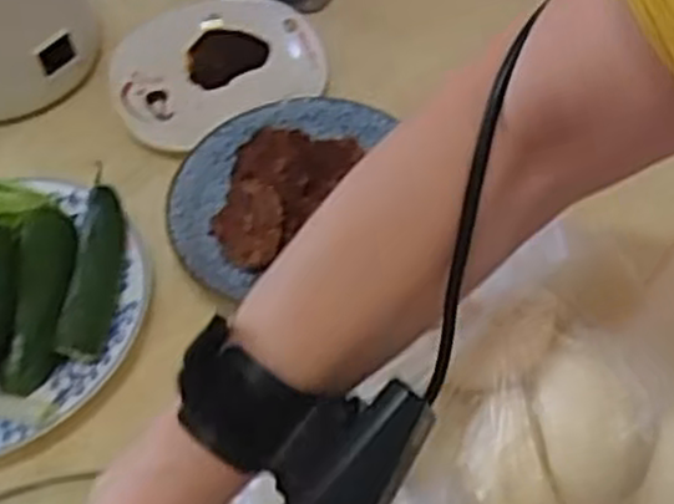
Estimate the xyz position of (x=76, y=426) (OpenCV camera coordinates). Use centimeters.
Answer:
(-14.9, 10.0, 57.9)

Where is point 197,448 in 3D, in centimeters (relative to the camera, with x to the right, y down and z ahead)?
(-4.8, 7.0, 34.9)

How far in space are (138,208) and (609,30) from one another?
17.21 inches

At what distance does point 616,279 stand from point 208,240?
0.268 metres

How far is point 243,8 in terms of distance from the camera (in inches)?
29.59

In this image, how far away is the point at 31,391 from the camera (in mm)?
566

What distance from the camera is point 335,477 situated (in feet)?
1.168

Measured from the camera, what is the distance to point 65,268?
59.2cm

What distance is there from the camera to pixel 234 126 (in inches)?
25.82

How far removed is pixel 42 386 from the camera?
0.567 meters

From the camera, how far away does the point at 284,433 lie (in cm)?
35.3

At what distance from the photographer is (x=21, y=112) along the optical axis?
28.64 inches

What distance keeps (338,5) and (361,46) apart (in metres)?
0.045

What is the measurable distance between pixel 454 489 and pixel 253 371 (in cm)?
16.2

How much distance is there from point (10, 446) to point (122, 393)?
0.070 meters

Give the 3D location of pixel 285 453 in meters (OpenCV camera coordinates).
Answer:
(-0.017, 0.074, 0.358)

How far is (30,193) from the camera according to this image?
639 millimetres
